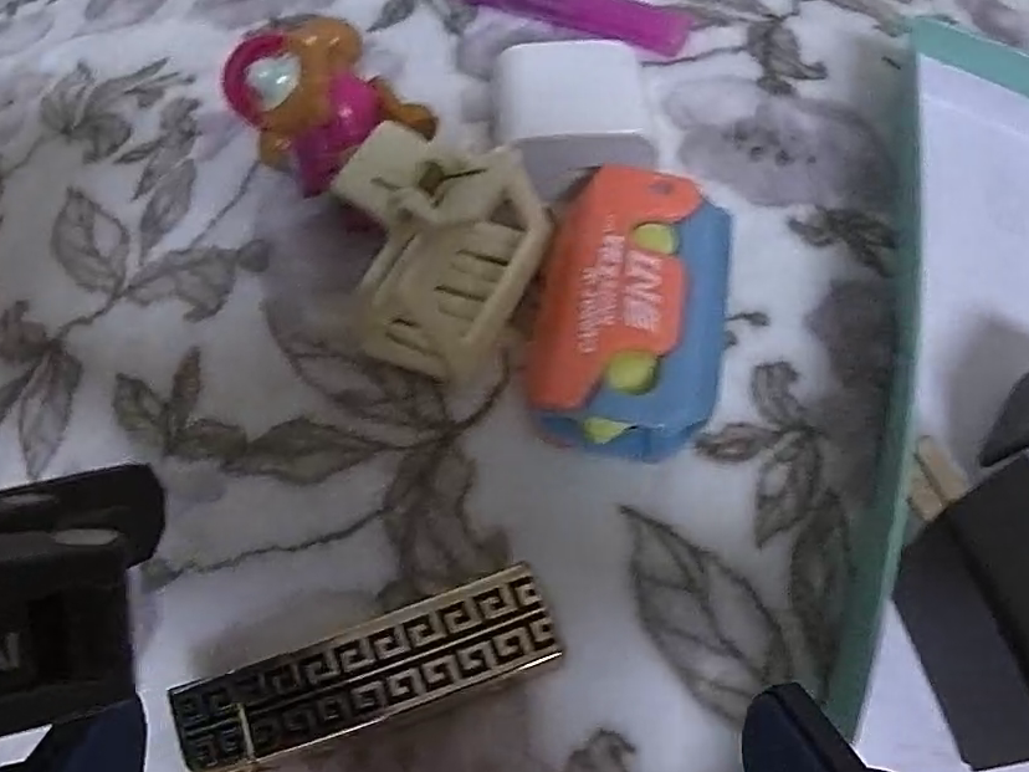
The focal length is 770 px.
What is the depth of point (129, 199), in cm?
22.6
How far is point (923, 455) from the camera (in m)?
0.128
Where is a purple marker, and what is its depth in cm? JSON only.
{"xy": [574, 8], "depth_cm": 22.1}
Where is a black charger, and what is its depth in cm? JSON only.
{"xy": [1022, 635], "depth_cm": 9.9}
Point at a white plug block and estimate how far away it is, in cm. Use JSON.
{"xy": [574, 107], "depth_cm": 17.8}
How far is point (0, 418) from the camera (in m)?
0.199
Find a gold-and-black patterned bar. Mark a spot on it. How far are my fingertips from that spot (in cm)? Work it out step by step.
Where the fingertips would meet: at (444, 677), depth: about 12.9 cm
Gold-and-black patterned bar: at (369, 673), depth: about 14.2 cm
Ahead = object depth - fingertip depth = 14.2 - 12.9 = 1.3 cm
Right of the fingertips: about -1.4 cm
Down from the fingertips: about 0.3 cm
Distance = sqrt(ahead^2 + right^2 + down^2) = sqrt(1.3^2 + (-1.4)^2 + 0.3^2) = 1.9 cm
